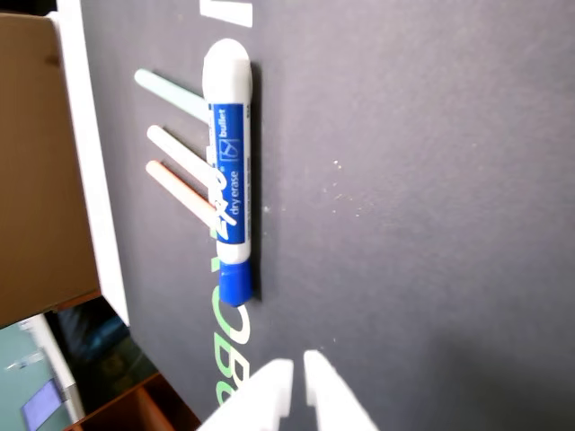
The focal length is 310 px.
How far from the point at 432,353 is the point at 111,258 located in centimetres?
33.8

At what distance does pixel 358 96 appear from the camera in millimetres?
103

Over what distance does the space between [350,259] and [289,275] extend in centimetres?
3.8

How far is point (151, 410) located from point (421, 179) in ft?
5.14

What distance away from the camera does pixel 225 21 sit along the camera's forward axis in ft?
0.45

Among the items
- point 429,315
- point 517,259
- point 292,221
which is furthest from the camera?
point 292,221

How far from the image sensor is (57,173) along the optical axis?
40.8 cm

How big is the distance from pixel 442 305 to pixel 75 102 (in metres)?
0.36

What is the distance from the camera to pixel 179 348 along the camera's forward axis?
270 mm

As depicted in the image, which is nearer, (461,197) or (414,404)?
(461,197)

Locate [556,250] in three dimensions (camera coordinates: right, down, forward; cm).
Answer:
(6.8, 0.8, 7.7)

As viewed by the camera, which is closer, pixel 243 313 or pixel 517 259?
pixel 517 259

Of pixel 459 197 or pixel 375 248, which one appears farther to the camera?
pixel 375 248

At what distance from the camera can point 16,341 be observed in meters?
1.56

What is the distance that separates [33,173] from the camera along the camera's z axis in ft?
1.28

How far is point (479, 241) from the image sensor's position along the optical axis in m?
0.09

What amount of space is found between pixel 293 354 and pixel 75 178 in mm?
411

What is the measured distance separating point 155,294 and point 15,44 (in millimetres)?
341

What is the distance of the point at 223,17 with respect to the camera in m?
0.14

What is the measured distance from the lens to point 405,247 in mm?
105

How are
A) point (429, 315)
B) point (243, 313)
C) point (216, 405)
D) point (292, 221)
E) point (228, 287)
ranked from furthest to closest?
point (216, 405)
point (243, 313)
point (228, 287)
point (292, 221)
point (429, 315)

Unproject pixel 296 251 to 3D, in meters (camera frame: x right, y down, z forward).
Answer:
(0.005, 0.014, 0.141)

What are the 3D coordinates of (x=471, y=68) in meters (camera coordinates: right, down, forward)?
(0.048, -0.039, 0.080)
